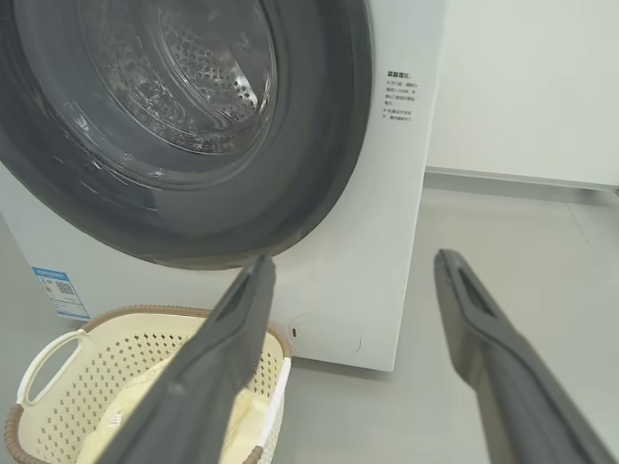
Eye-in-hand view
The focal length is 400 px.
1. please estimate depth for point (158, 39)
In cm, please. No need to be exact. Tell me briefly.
The photo places point (158, 39) at a depth of 48cm.
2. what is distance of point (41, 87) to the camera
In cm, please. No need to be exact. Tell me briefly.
The distance between the lens and point (41, 87) is 49cm.
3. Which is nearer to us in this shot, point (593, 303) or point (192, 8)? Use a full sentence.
Point (593, 303) and point (192, 8) differ in depth, and the closer of them is point (192, 8).
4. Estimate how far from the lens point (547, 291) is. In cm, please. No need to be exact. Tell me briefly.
Point (547, 291) sits 78cm from the camera.
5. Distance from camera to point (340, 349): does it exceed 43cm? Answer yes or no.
Yes.
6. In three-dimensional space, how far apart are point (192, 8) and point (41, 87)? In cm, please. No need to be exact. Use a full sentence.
The vector from point (192, 8) to point (41, 87) has a length of 20cm.
